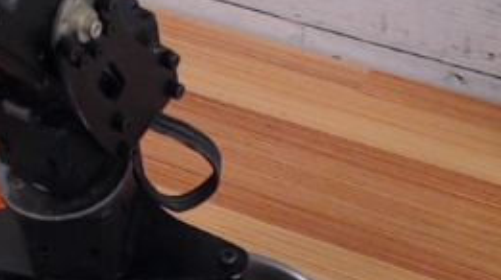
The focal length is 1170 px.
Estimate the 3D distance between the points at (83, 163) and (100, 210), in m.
0.02
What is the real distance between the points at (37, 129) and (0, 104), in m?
0.01
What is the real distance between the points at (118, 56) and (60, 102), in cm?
2.0
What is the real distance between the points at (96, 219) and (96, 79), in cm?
5.9
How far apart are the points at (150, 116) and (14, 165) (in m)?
0.04
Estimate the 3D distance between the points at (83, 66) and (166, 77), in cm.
4.7
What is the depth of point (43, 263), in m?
0.35
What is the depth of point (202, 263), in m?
0.35
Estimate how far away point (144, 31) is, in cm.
30.9
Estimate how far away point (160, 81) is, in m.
0.31
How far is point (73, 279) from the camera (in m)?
0.35
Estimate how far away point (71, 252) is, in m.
0.34
